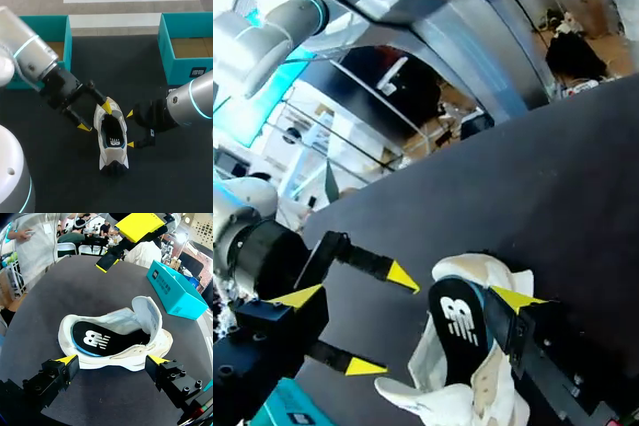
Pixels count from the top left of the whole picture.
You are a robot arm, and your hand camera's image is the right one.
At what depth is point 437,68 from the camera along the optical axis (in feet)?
2.15

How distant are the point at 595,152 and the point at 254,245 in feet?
1.29

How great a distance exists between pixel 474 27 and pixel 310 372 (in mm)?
998

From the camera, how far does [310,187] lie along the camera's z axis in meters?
3.75

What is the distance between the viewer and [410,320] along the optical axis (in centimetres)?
35.0

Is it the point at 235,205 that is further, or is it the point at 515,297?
the point at 235,205

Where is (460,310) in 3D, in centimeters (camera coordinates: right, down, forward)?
(3.5, 9.4, 20.8)

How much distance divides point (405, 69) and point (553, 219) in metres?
2.09

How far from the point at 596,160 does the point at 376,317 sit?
0.45 metres

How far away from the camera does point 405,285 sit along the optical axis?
228mm

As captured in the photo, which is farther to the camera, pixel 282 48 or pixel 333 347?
pixel 282 48

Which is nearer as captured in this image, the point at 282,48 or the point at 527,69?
the point at 282,48

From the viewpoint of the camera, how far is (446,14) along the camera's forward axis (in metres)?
0.41

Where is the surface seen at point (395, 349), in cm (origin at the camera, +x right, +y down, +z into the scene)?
(-4.7, 23.0, 34.1)

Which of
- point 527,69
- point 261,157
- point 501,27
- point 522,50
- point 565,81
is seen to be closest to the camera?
point 501,27

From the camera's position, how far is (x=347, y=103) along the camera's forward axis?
1.72m

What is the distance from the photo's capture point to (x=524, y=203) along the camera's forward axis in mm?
308

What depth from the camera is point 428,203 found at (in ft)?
1.47

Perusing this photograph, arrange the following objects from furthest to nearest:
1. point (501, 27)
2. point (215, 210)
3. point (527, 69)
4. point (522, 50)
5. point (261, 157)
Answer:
point (261, 157)
point (527, 69)
point (522, 50)
point (501, 27)
point (215, 210)

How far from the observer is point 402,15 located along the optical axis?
0.39 metres

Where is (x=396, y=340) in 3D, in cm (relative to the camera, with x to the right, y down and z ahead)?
(-4.6, 21.7, 35.0)

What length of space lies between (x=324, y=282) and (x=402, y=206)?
1.087 ft

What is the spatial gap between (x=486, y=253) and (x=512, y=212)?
0.07 metres
